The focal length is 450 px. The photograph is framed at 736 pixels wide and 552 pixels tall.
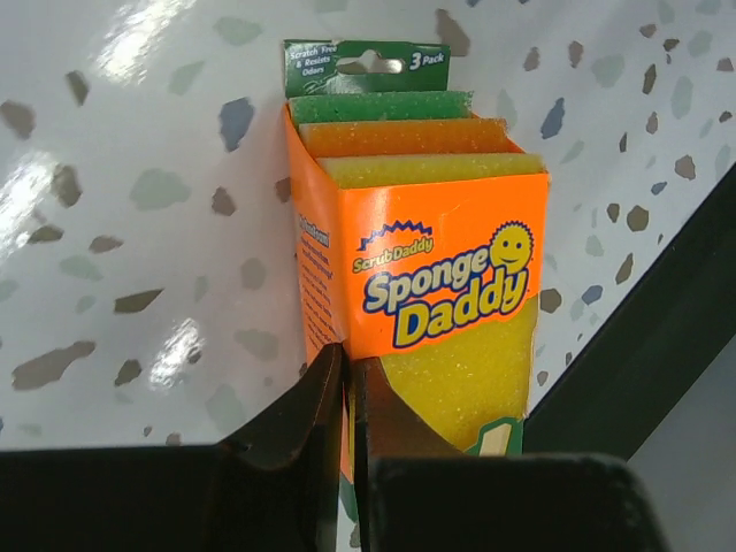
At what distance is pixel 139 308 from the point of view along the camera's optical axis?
17.2 cm

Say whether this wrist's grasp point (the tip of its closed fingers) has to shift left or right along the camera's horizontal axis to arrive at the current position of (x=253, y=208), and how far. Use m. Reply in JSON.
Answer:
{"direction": "left", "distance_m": 0.039}

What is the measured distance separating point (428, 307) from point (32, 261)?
13.7 centimetres

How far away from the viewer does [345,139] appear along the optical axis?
14.4cm

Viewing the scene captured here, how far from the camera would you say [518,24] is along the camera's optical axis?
0.189 meters

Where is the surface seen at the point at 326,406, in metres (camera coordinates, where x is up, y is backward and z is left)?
(-0.026, -0.093, 0.010)

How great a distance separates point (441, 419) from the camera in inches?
6.05

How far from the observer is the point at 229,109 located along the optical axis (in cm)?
16.0

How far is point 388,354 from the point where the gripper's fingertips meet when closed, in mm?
16

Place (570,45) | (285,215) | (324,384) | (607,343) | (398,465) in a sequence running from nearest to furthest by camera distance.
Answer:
1. (398,465)
2. (324,384)
3. (285,215)
4. (570,45)
5. (607,343)

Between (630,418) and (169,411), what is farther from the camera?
(630,418)

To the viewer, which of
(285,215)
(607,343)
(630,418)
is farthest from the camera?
(630,418)

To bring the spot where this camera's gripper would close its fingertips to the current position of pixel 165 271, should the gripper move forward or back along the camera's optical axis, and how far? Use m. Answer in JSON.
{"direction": "forward", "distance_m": 0.023}

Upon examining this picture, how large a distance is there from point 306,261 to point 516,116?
0.120 metres

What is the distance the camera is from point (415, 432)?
0.257ft

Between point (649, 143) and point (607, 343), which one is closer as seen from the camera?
point (649, 143)

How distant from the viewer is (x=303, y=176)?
147mm

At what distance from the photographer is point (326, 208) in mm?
132

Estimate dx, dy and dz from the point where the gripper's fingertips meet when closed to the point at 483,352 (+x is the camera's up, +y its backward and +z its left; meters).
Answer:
(0.000, -0.005, -0.045)

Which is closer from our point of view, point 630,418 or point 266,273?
point 266,273

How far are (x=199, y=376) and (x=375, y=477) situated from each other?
0.177 m

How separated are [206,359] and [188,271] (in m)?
0.040

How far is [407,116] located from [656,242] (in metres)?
0.190

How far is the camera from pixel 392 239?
0.419ft

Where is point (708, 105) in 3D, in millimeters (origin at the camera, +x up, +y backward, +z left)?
(97, -245, -185)

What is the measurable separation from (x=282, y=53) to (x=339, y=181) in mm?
71

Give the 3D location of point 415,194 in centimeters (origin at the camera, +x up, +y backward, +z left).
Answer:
(2.4, -12.6, -1.1)
